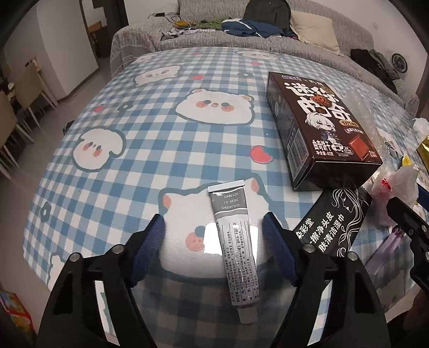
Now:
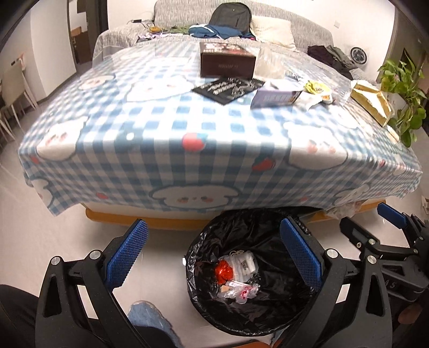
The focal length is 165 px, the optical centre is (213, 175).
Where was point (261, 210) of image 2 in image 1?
hidden
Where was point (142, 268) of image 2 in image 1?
hidden
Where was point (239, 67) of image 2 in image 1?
[354, 177]
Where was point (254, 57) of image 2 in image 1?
[378, 165]
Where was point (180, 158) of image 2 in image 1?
out of view
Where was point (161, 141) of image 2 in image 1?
out of view
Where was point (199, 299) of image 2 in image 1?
out of view
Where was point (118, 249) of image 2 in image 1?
on the gripper
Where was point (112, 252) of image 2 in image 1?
on the gripper
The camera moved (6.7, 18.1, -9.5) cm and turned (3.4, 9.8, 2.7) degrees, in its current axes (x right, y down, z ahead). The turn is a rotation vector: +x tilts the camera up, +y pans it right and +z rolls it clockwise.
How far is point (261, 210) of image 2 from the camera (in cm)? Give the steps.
Match in image 1: hidden, so can't triangulate
Estimated depth: about 32.8 cm
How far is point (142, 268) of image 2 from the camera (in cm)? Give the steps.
Match in image 1: hidden, so can't triangulate
Estimated depth: about 45.9 cm
